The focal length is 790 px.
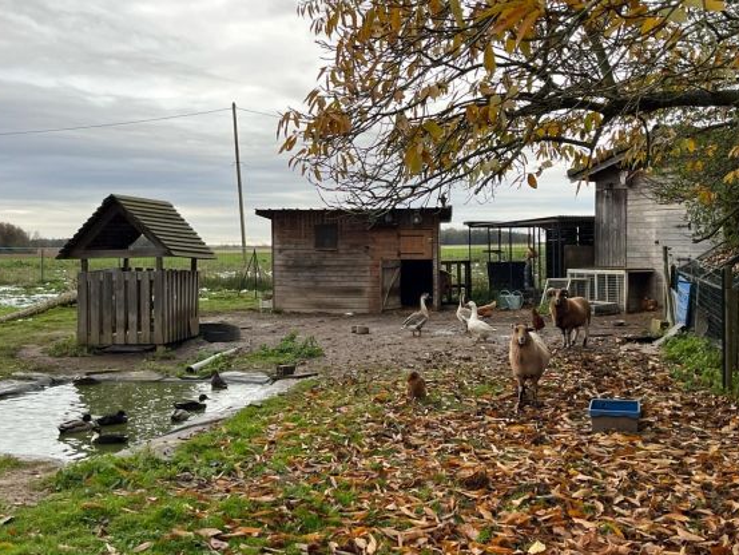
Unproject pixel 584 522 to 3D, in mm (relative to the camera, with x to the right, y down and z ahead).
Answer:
(1500, 1707, 5591)

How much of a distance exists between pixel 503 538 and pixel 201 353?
437 inches

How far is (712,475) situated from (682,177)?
9.07 meters

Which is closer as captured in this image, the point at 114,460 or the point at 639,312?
the point at 114,460

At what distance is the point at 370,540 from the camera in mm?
5272

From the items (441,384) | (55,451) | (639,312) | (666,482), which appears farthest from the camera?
(639,312)

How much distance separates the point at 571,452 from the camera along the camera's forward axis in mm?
7363

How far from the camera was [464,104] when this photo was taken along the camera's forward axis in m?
6.00

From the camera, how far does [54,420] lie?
984 cm

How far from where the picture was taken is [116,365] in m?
14.4

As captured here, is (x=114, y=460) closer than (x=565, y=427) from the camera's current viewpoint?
Yes

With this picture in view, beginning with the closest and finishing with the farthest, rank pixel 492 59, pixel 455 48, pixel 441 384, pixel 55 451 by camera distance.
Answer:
pixel 492 59, pixel 455 48, pixel 55 451, pixel 441 384

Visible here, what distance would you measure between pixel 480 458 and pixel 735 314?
4.48 m

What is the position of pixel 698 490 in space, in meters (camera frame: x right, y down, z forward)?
(2.56, 1.66, 6.27)

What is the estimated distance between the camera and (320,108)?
607 cm

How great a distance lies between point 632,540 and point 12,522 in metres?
4.25

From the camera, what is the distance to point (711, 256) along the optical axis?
16421mm

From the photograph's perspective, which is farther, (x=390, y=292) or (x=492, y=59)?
(x=390, y=292)

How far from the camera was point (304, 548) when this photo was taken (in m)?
5.12

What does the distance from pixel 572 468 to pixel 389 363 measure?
6897mm

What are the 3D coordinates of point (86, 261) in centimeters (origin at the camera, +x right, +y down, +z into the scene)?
(-621, -35, 1725)

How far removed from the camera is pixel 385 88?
280 inches

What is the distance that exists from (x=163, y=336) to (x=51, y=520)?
1084 centimetres
